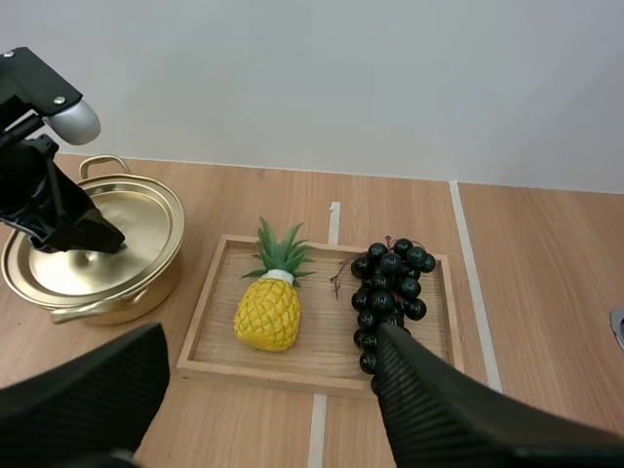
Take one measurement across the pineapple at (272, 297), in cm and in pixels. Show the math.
Physical span ~ 12.4 cm
Edges: (260, 348), (289, 231)
Apparent span = sqrt((289 - 260)**2 + (348 - 231)**2) = 121 px
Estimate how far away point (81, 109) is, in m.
0.250
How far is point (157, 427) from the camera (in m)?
0.335
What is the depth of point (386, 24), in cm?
38.8
